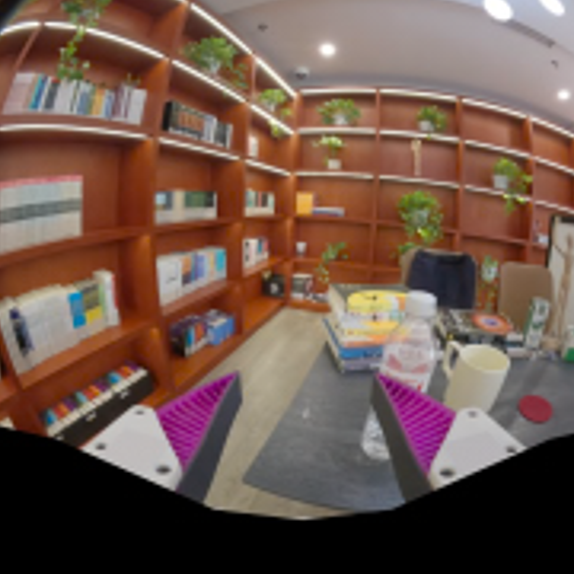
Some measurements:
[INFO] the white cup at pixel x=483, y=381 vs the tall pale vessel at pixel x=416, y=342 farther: The white cup
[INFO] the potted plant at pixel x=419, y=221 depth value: 2.15 m
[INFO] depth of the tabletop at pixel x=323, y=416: 0.39 m
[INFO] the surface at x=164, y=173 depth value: 1.49 m
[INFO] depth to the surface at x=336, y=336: 0.57 m
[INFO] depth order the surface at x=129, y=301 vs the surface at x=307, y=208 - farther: The surface at x=307, y=208
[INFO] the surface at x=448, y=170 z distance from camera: 2.10 m
